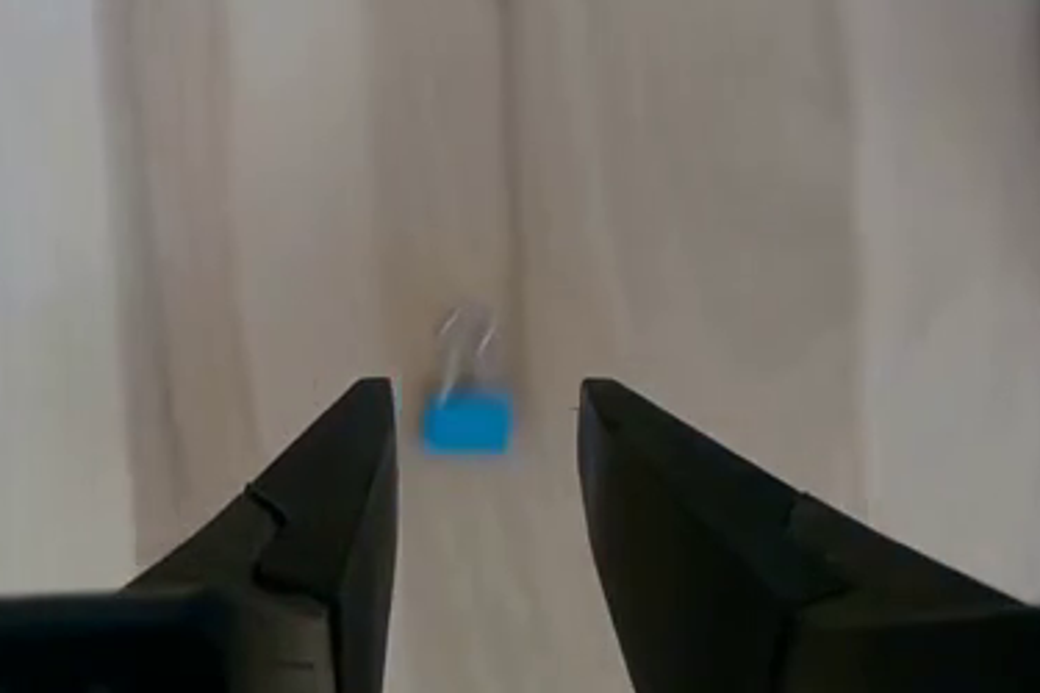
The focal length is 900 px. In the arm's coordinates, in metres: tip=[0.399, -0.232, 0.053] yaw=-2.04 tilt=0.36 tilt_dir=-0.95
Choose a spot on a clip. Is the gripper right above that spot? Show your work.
Clip: pixel (467, 419)
Spot straight below the gripper: (420, 353)
Error right in the picture: about 0.009 m
Error up in the picture: about -0.012 m
Picture right, in the arm's axes = (cos(yaw), sin(yaw)) = (cos(-2.04), sin(-2.04)) = (-0.452, -0.892)
Picture up, in the arm's axes = (-sin(yaw), cos(yaw)) = (0.892, -0.452)
Move = error right * picture right + error up * picture up = 0.009 * (-0.452, -0.892) + (-0.012) * (0.892, -0.452) = (-0.015, -0.003) m
New position = tip + move = (0.399, -0.232) + (-0.015, -0.003) = (0.384, -0.235) m
Length of the move = sqrt((-0.015)^2 + (-0.003)^2) = 0.015 m
Lined up (within 0.02 m)? 0.015 < 0.02, so yes
